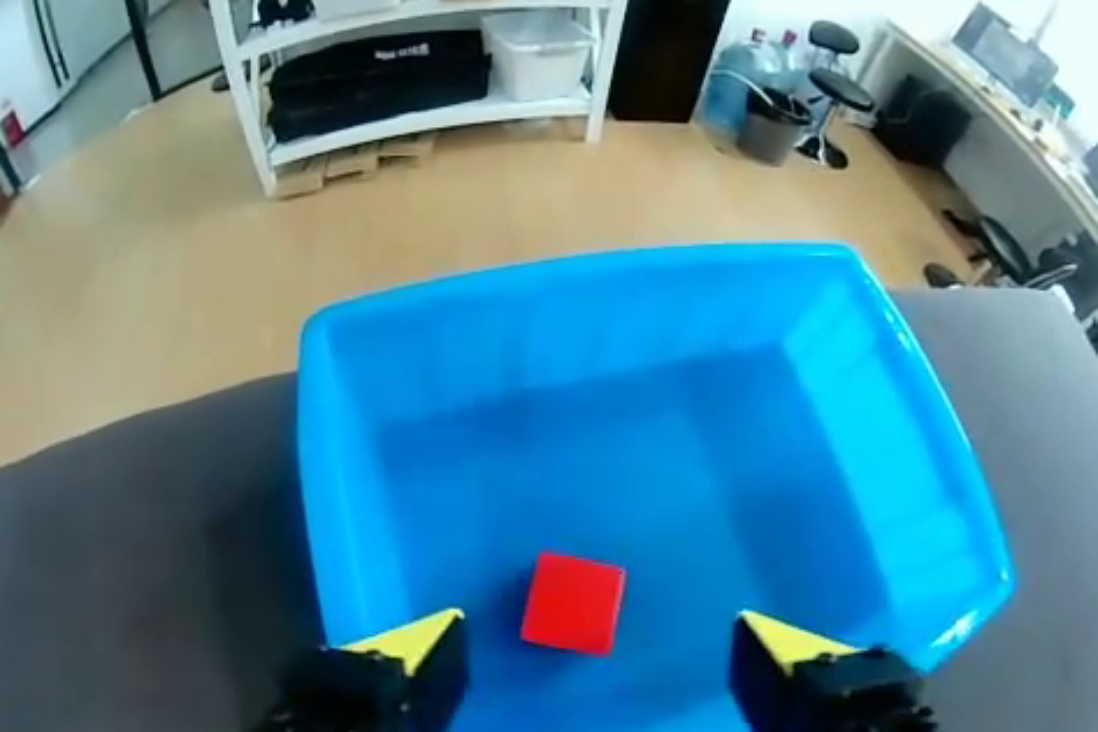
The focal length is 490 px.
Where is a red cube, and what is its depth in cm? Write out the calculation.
Pixel: (572, 605)
Opposite edges: (530, 595), (619, 613)
Span in the image = sqrt((619 - 530)**2 + (613 - 595)**2) = 91 px
Actual span ~ 2.9 cm
Depth = focal length * actual span / span in the image = 490 * 2.9 / 91 = 15.6 cm
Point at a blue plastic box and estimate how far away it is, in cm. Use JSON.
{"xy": [723, 424], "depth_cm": 21.9}
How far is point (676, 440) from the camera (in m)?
0.21
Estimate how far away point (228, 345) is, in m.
0.96
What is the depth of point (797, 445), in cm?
22.1
